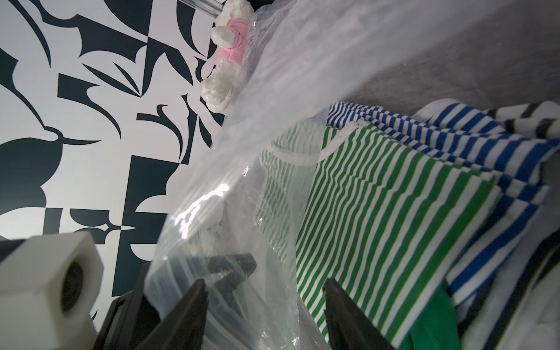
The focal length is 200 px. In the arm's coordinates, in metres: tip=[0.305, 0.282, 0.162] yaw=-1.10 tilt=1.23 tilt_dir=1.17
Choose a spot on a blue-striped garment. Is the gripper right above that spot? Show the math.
Blue-striped garment: at (472, 142)
Going straight down, the gripper lands at: (396, 277)
Gap right in the image ≈ 0.057 m
Gap up in the image ≈ 0.075 m
Image right, in the arm's axes = (cos(yaw), sin(yaw)) = (cos(-1.10), sin(-1.10)) = (0.454, -0.891)
Image up, in the arm's axes = (-sin(yaw), cos(yaw)) = (0.891, 0.454)
Move = gap right × image right + gap up × image up = 0.057 × (0.454, -0.891) + 0.075 × (0.891, 0.454) = (0.093, -0.017) m
Target = tip + move = (0.305, 0.282) + (0.093, -0.017) = (0.398, 0.265) m
Distance to move = √(0.093² + (-0.017)²) = 0.095 m
Lined up (within 0.02 m)? 0.095 ≥ 0.02, so no
